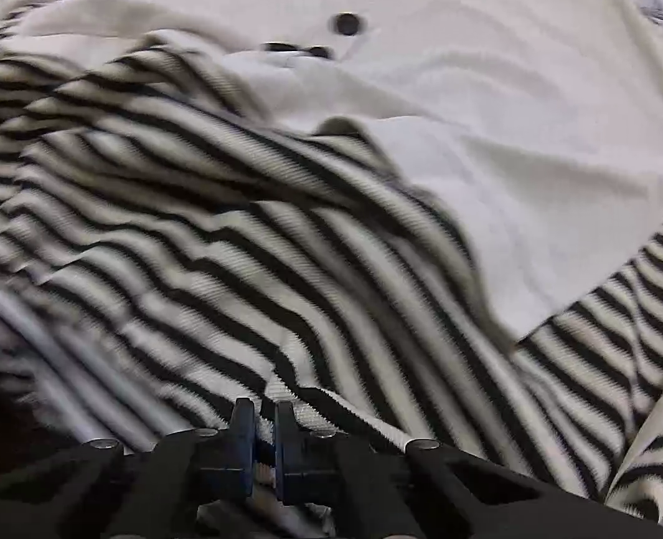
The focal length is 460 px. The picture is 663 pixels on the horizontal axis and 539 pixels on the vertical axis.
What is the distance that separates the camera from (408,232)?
0.552ft

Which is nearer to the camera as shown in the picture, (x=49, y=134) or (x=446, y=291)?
(x=446, y=291)

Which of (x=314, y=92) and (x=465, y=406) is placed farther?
(x=314, y=92)

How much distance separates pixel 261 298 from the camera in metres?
0.171

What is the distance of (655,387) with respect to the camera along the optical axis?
0.156 m

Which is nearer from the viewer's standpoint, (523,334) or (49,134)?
(523,334)

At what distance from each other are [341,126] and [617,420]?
0.166 metres

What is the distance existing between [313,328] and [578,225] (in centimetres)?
13.3

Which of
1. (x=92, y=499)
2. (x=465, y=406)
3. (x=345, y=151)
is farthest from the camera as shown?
(x=345, y=151)

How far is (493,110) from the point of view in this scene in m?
0.226

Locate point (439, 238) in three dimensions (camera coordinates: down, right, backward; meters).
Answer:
(-0.011, 0.039, -0.165)

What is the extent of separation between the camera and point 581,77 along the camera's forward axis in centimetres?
25.5

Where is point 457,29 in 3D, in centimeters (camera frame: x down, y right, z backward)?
(-15.9, 8.8, -27.5)

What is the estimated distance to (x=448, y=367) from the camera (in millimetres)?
157

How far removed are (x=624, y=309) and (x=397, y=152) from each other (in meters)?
0.118

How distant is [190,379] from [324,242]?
2.76 inches

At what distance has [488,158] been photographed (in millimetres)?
198

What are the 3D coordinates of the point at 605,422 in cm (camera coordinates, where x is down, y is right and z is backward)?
(5.6, 10.9, -15.2)

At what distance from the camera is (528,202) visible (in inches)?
7.79

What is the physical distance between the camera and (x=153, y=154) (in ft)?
0.616

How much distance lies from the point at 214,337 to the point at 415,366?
0.073 m

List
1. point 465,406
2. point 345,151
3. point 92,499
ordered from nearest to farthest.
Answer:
point 92,499 < point 465,406 < point 345,151

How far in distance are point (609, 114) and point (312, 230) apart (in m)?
0.205
